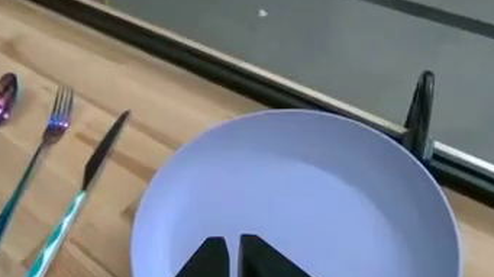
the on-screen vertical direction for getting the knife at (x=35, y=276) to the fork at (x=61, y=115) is up
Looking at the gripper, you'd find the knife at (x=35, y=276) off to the left in this shot.
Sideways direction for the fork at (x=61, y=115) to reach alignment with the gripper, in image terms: right.
